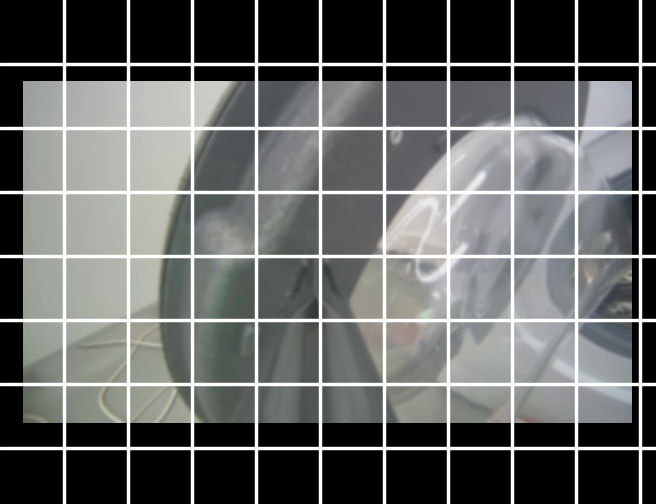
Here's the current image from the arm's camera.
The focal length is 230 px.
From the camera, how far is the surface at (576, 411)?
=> About 414mm.
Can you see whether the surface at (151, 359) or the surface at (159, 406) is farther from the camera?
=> The surface at (151, 359).
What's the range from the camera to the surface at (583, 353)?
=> About 392mm.
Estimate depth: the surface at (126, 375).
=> About 617mm.
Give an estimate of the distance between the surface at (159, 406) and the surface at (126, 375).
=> About 158mm.
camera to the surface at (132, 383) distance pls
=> About 596mm.
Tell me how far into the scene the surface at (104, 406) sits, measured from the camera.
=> About 539mm.
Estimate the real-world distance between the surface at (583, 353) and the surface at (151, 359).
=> About 1020mm.
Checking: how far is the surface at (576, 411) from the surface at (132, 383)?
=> About 1020mm.
